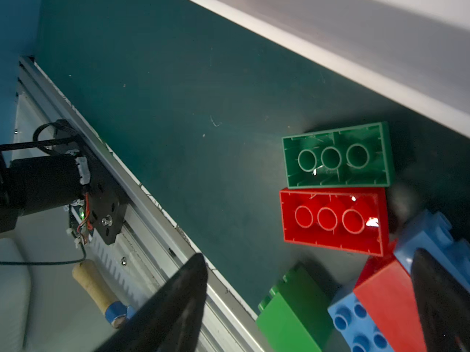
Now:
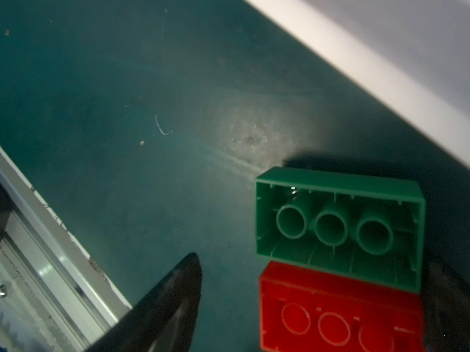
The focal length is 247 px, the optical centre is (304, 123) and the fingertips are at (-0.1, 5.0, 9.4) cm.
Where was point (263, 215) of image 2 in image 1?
[289, 160]
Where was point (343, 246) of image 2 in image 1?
[340, 168]
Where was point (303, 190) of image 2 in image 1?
[312, 136]
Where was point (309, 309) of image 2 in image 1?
[311, 208]
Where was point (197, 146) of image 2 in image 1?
[238, 130]
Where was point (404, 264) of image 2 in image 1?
[378, 169]
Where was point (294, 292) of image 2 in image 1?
[301, 196]
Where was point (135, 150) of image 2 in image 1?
[200, 141]
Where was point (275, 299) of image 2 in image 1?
[290, 204]
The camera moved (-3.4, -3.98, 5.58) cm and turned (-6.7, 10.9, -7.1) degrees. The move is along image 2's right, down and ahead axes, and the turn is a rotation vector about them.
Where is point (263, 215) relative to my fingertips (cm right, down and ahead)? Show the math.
Same point in image 1: (289, 160)
Lens distortion: small
Without the rotation = (289, 160) rotated by (6.7, -10.9, 7.1) degrees = (238, 126)
Parallax in y = 126 - 215 = -89 px
Pixels from centre = 126 - 123 = 3 px
Depth = (focal length * move down - pixels from centre * move ahead) / parallax = (247 * (-3.98) - 3 * 5.58) / (-89) = (-983.06 - 16.74) / (-89) = -999.8 / (-89) = 11.2 cm
Right of the camera: about -1.9 cm
Down from the camera: about 3.9 cm
From the fingertips = (right, down, depth) - fingertips = (-1.9, 3.9, 11.2) - (-0.1, 5.0, 9.4) = (-1.8, -1.1, 1.8) cm
If I closed now, would that point be between the fingertips? no
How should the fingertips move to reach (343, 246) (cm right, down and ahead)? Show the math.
Same point in image 1: (340, 168)
Lens distortion: small
Without the rotation = (340, 168) rotated by (6.7, -10.9, 7.1) degrees = (289, 140)
Parallax in y = 140 - 246 = -106 px
Pixels from centre = 140 - 123 = 17 px
Depth = (focal length * move down - pixels from centre * move ahead) / parallax = (247 * (-3.98) - 17 * 5.58) / (-106) = (-983.06 - 94.86) / (-106) = -1077.92 / (-106) = 10.2 cm
Right of the camera: about 1.6 cm
Down from the camera: about 4.8 cm
From the fingertips = (right, down, depth) - fingertips = (1.6, 4.8, 10.2) - (-0.1, 5.0, 9.4) = (1.7, -0.2, 0.8) cm
If I closed now, would that point be between the fingertips? maybe
